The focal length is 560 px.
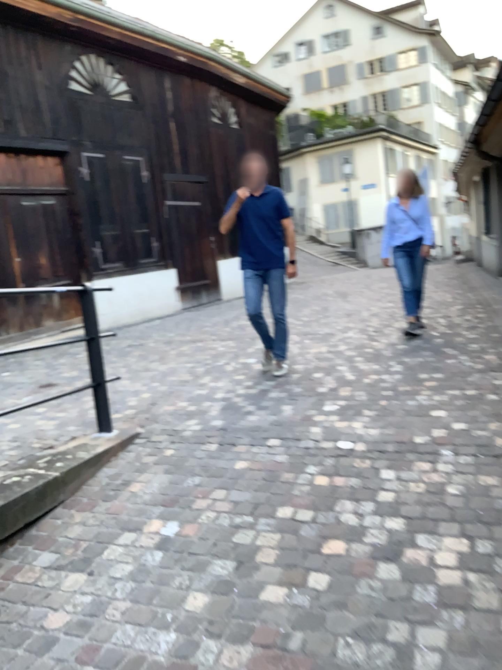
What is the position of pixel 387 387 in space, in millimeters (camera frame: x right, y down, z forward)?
(1008, 438, 4137)

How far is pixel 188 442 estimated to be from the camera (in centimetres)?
349

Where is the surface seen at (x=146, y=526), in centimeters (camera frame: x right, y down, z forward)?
(-48, 92, 261)

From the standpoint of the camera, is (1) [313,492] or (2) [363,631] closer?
(2) [363,631]

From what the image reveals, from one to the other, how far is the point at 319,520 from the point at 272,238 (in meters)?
2.68

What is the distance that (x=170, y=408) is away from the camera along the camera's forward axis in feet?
13.6

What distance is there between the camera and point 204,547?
2375mm

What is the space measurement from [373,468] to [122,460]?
1468mm

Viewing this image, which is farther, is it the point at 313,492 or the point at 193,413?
the point at 193,413

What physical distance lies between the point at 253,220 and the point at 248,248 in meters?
0.24

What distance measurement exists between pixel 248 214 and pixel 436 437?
2413mm

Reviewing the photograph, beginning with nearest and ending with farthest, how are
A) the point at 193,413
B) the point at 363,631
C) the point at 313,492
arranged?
1. the point at 363,631
2. the point at 313,492
3. the point at 193,413

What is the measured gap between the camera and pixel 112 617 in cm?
201

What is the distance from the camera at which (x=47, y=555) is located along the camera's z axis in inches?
97.7

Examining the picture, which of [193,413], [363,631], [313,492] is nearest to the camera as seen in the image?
[363,631]

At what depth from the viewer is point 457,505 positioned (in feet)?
7.96

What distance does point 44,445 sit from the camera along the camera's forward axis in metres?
3.57

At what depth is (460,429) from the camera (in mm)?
3197

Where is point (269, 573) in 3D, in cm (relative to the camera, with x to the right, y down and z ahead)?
(7, 94, 215)

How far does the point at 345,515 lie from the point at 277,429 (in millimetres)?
1130

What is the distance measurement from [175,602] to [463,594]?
101 centimetres

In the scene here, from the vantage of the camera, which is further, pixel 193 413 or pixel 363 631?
pixel 193 413

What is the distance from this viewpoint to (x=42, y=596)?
2.19 m
